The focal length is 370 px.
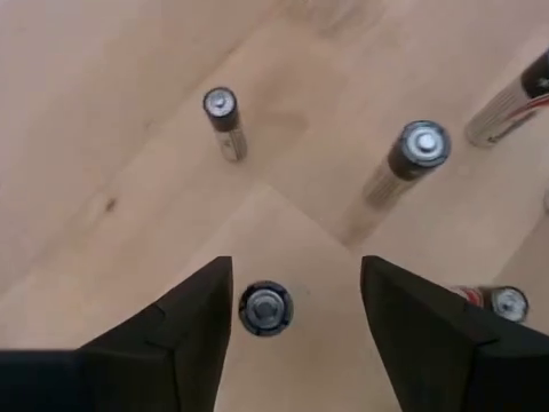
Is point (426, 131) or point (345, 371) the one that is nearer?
point (426, 131)

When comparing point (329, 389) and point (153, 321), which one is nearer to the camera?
point (153, 321)

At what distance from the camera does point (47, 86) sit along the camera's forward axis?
15.8cm

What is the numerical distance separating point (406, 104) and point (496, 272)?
0.249 feet

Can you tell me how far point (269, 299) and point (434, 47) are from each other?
133mm

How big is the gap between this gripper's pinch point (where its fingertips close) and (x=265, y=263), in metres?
0.036

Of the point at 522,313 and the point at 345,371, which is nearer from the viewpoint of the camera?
the point at 522,313

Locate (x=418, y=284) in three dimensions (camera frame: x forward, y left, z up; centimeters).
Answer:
(8.5, -3.3, -1.8)

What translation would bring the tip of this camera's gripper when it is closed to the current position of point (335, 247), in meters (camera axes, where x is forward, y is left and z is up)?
(0.036, -0.016, 0.004)

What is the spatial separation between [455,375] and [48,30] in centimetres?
19.8

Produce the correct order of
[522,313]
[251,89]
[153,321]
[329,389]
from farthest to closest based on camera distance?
[251,89], [329,389], [522,313], [153,321]

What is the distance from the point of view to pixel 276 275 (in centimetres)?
14.3

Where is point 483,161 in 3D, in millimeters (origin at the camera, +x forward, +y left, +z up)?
(151, -85, 18)

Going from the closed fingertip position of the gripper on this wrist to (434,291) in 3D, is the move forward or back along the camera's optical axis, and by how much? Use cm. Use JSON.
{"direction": "back", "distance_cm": 2.8}

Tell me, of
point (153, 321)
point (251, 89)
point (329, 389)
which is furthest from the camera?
point (251, 89)

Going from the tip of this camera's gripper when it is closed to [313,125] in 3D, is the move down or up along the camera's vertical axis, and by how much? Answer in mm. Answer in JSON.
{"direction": "up", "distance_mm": 54}

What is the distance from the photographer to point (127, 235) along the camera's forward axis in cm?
14.6

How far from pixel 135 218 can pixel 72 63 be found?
0.076 m

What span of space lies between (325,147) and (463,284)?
76 millimetres

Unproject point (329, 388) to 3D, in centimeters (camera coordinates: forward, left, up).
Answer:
(13.5, -2.0, -6.7)

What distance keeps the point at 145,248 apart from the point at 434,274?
11.3 centimetres

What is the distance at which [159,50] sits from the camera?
0.529 feet

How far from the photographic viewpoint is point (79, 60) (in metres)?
0.160

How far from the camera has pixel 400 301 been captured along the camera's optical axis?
8.2 centimetres

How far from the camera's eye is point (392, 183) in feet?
0.396

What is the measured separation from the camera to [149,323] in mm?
64

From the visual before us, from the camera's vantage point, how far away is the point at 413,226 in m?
0.146
